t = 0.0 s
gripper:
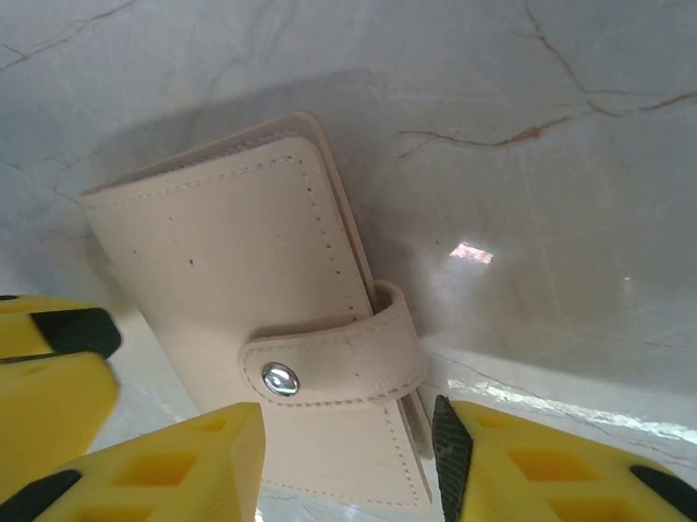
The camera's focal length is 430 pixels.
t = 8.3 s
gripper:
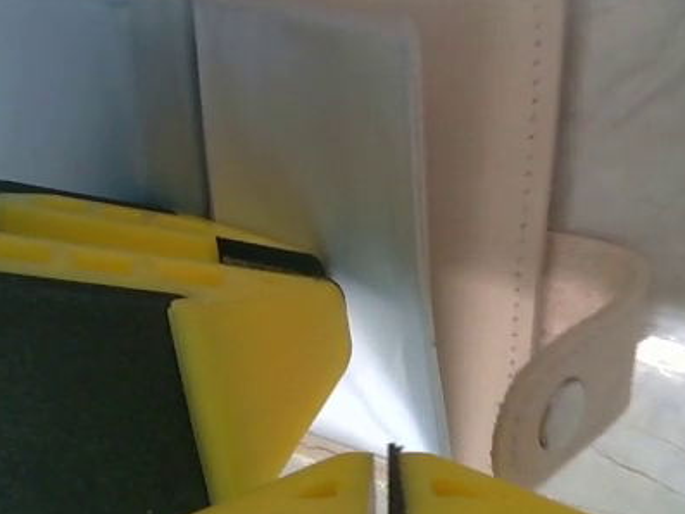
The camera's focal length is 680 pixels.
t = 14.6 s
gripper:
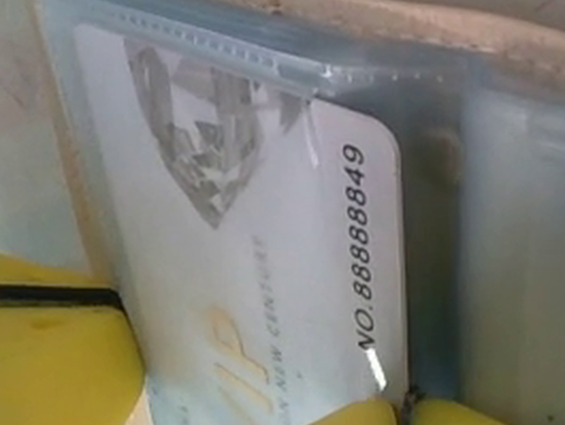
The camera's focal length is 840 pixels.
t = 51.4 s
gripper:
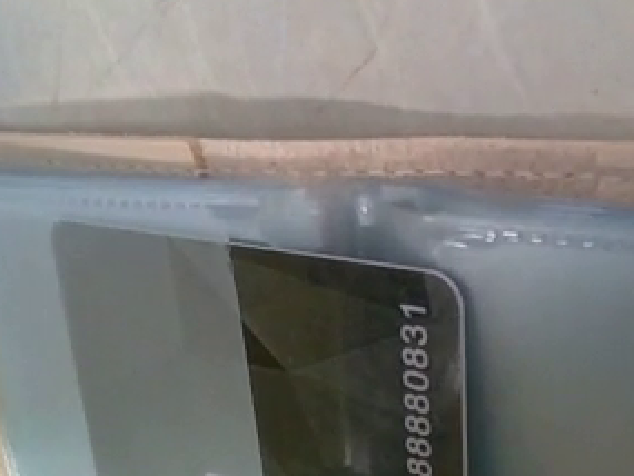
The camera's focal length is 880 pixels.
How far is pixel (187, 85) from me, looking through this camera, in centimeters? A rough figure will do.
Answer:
I'd estimate 10 centimetres.
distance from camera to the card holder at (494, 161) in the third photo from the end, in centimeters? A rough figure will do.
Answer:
The depth is 12 centimetres.
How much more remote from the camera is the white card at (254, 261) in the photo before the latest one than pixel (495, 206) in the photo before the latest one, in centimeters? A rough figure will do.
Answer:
Roughly 3 centimetres farther from the camera.
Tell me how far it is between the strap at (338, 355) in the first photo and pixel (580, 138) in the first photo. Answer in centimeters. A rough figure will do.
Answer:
They're about 6 centimetres apart.
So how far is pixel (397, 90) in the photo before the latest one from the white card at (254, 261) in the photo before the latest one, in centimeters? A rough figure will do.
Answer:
About 3 centimetres, straight-line.
